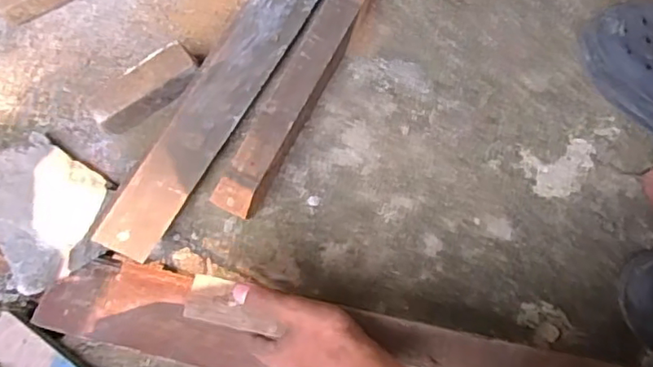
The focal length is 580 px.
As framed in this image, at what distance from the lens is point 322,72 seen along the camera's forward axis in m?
0.60

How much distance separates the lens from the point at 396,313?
24.14 inches

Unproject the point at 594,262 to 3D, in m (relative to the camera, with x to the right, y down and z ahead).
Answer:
(0.285, 0.084, 0.597)

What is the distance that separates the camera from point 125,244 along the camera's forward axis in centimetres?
60.5

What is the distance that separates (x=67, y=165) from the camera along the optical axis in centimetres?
64.7

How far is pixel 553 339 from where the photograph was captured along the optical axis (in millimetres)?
591

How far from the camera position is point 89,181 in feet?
2.12

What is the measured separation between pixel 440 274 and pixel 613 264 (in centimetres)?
18.4

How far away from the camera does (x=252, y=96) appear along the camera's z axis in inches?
24.46

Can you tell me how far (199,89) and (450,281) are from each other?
1.075 ft

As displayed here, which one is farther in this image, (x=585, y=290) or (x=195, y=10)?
(x=195, y=10)

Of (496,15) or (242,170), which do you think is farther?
(496,15)

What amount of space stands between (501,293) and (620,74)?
0.26 m

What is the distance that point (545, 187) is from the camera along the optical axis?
61.4cm

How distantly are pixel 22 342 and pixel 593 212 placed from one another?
1.980 feet

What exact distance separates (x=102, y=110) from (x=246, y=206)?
18.1 cm

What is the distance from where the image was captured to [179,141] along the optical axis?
2.007 feet

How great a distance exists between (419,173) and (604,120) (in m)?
0.22

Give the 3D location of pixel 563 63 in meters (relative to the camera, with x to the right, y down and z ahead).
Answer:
(0.270, -0.137, 0.631)

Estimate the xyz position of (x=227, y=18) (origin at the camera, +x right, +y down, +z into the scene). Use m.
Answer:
(-0.113, -0.192, 0.678)
